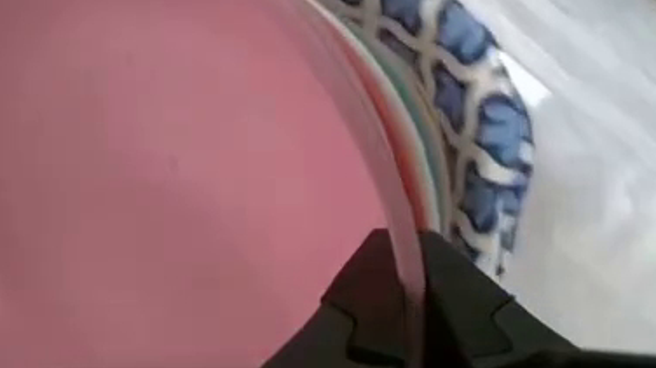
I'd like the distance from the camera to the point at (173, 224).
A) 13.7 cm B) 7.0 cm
A)
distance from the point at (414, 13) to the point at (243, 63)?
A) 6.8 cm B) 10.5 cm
B)
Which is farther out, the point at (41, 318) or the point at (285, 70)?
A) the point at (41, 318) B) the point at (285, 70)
A)
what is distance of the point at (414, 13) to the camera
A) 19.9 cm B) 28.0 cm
A)
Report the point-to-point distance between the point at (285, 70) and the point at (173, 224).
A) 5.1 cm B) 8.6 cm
A)
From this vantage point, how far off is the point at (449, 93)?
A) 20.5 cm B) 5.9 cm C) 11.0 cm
A)
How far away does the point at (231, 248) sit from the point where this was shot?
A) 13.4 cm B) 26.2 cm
A)
